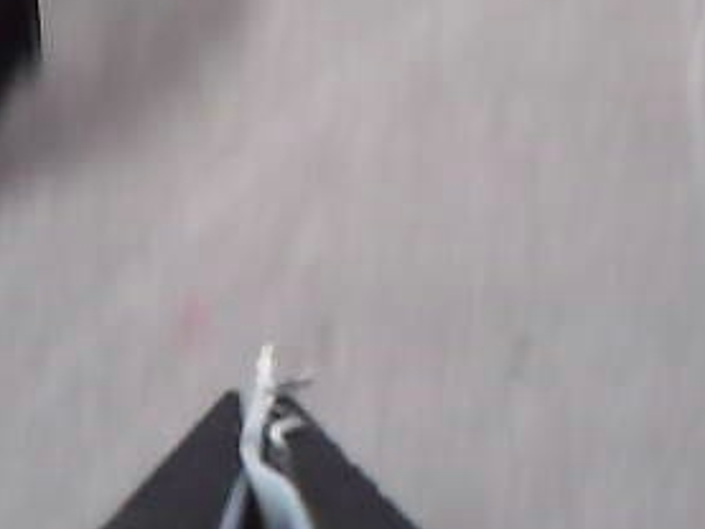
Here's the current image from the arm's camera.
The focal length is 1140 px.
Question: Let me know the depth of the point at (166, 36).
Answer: 0.438 m

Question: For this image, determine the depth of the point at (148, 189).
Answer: 0.360 m

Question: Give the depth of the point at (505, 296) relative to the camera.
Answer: 0.335 m

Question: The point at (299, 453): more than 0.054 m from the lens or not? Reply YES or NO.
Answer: YES

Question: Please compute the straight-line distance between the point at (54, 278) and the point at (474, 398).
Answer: 0.122 m

